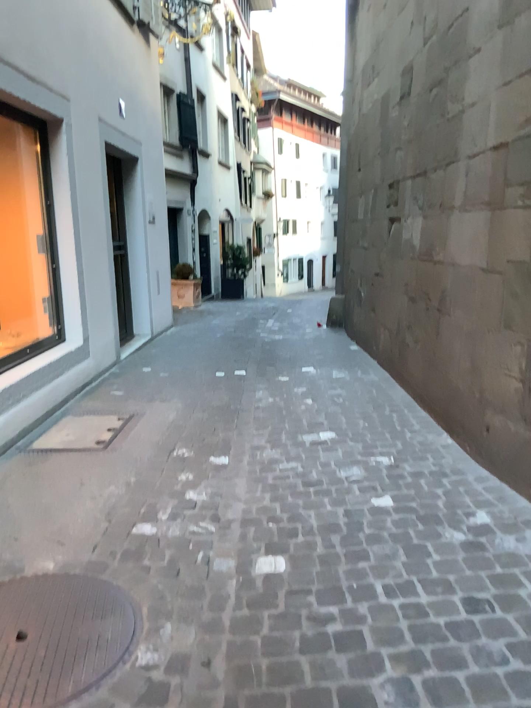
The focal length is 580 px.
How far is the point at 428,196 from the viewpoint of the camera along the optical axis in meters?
3.95

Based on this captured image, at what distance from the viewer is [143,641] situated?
181 cm

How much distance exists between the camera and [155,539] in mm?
2406

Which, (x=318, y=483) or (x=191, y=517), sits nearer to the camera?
(x=191, y=517)

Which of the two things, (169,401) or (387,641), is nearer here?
(387,641)

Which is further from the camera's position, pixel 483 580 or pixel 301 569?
pixel 301 569

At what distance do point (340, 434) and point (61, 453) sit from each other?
1.66 metres

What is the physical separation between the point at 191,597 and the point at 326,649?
0.52m

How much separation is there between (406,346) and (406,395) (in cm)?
38

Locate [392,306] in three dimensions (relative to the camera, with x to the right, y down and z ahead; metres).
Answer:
(1.07, -0.33, 4.89)

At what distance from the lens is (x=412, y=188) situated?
14.5ft

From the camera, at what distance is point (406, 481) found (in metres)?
2.85

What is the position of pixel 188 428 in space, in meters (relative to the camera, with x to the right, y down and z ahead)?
(-0.49, 0.53, 3.80)

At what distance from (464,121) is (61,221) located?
2.99m

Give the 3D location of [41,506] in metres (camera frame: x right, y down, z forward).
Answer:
(-1.04, 0.74, 2.72)

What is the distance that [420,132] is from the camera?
4.23 meters

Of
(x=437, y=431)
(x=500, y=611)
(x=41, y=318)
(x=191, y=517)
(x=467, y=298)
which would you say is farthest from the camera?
(x=41, y=318)

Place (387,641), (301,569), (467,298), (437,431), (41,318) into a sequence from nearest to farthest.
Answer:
(387,641), (301,569), (467,298), (437,431), (41,318)

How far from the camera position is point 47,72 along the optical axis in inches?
158

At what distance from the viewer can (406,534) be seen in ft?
7.72

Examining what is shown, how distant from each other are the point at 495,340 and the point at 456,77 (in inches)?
64.9

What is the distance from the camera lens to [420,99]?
427cm

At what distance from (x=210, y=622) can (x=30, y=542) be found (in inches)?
36.9
